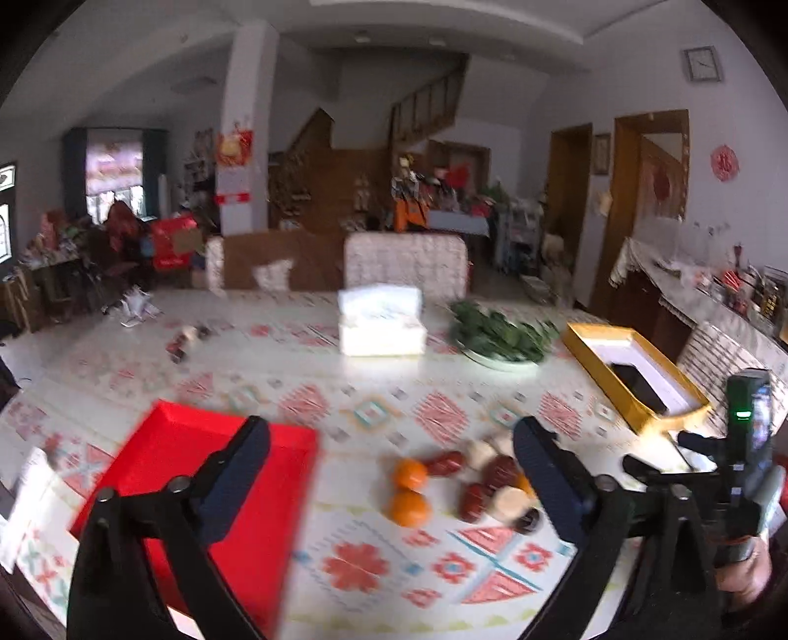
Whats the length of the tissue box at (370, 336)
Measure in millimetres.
It's about 143 mm long.
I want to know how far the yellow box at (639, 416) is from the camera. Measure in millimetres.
I'd estimate 330 mm.
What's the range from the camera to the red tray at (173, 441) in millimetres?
Estimated at 289 mm.
